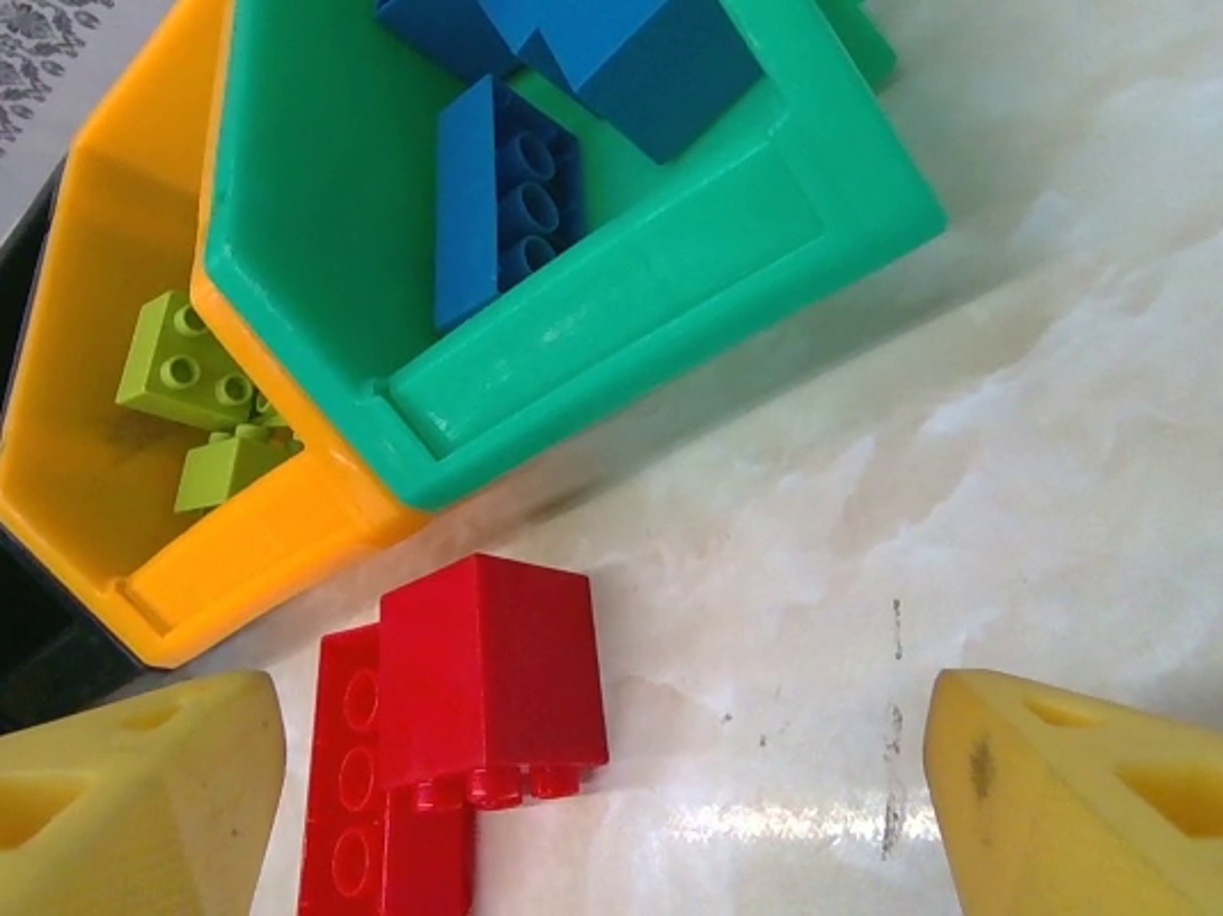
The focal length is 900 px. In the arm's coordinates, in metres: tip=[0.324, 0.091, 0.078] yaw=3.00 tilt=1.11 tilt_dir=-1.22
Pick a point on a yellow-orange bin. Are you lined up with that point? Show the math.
Yellow-orange bin: at (83, 482)
Where the gripper would land if it went straight down: (910, 744)
Gap right in the picture: about -0.204 m
Gap up in the picture: about 0.076 m
Picture right, in the arm's axes = (cos(yaw), sin(yaw)) = (cos(3.00), sin(3.00)) = (-0.990, 0.141)
Picture up, in the arm's axes = (-sin(yaw), cos(yaw)) = (-0.141, -0.990)
Move = gap right * picture right + gap up * picture up = -0.204 * (-0.990, 0.141) + 0.076 * (-0.141, -0.990) = (0.191, -0.104) m
Goal = tip + move = (0.324, 0.091) + (0.191, -0.104) = (0.515, -0.013) m
Length of the move = sqrt(0.191^2 + (-0.104)^2) = 0.217 m
Lined up (within 0.02 m)? 0.217 >= 0.02, so no
